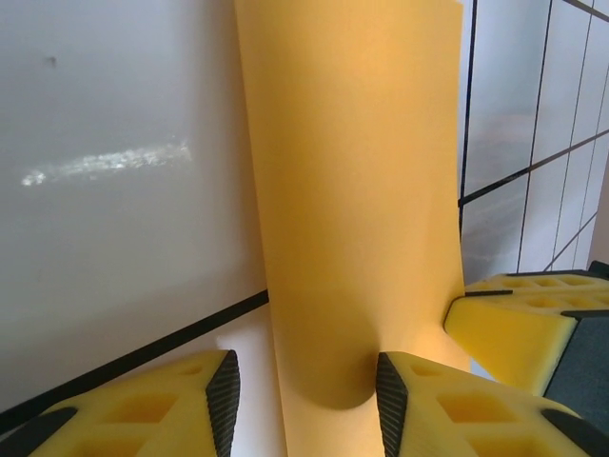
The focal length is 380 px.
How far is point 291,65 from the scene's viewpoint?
7.9 cm

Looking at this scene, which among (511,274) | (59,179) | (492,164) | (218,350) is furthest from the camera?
(492,164)

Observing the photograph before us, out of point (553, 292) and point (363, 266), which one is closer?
point (363, 266)

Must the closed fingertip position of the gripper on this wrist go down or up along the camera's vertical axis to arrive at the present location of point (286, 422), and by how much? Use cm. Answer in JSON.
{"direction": "down", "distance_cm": 2.4}

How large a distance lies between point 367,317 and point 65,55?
0.09 m

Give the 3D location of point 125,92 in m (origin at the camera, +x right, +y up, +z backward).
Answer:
(-0.032, 0.025, -0.068)

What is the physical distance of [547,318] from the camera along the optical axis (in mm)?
120

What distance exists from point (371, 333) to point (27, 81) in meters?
0.09

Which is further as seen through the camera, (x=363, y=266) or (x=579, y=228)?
(x=579, y=228)

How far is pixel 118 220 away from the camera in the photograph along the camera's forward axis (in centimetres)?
7.1

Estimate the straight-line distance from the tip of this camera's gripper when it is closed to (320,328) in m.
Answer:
0.01

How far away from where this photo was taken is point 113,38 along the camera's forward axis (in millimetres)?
65

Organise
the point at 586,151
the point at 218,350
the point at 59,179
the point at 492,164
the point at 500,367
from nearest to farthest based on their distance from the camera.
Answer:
1. the point at 59,179
2. the point at 218,350
3. the point at 500,367
4. the point at 492,164
5. the point at 586,151

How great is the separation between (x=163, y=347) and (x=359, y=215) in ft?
0.18

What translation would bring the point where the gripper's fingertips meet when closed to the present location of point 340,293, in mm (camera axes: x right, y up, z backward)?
(8, 18, -2)

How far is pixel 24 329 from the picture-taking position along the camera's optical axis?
64 mm

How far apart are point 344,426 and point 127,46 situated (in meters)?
0.11

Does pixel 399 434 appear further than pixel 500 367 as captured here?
No

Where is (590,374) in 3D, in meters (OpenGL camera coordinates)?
(0.093, -0.047, -0.121)

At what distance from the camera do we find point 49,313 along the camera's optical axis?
66mm

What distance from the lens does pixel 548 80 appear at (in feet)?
0.77

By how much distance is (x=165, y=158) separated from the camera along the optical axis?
75mm

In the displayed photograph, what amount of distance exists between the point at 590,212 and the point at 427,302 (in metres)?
0.41

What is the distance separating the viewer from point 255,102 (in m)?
0.08

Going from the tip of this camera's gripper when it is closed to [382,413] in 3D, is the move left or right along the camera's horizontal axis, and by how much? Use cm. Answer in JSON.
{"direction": "right", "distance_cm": 1.8}

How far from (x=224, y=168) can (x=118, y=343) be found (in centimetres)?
4.3

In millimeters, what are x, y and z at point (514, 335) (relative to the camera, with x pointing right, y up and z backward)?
(72, -36, -127)
